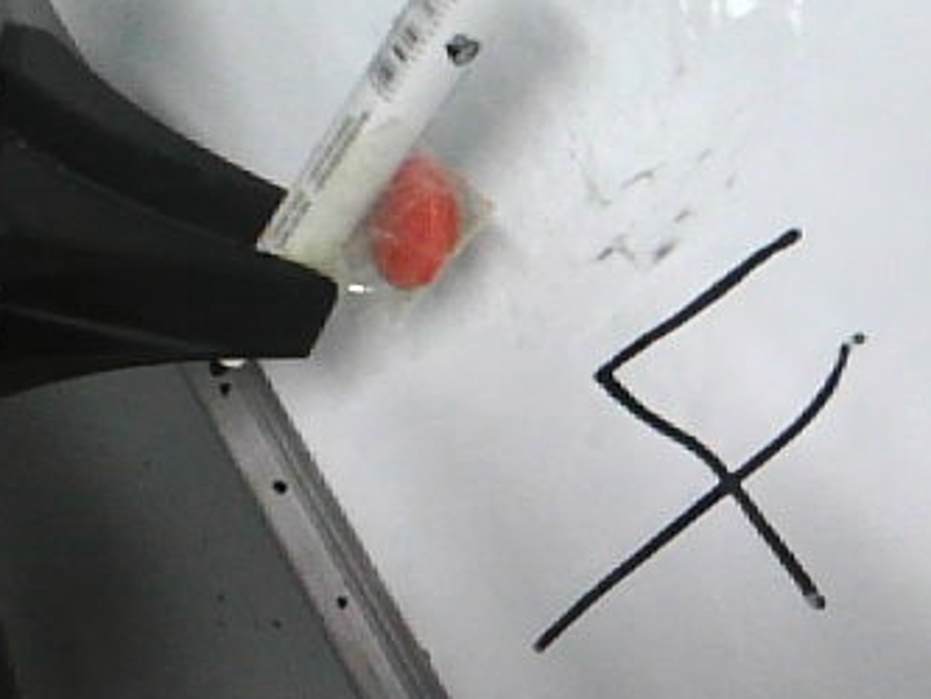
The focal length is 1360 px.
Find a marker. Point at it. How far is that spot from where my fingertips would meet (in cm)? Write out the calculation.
Where the fingertips would meet: at (519, 692), depth ≈ 11.7 cm
Marker: at (448, 20), depth ≈ 24.1 cm
Forward = object depth - fingertip depth = 24.1 - 11.7 = 12.4 cm
Right of the fingertips ≈ -1.2 cm
Down from the fingertips ≈ -8.4 cm
Total distance = √(forward² + right² + down²) = √(12.4² + (-1.2)² + (-8.4)²) = 15.0 cm
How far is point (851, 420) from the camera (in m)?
0.24
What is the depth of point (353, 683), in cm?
30.5
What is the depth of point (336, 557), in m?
0.31
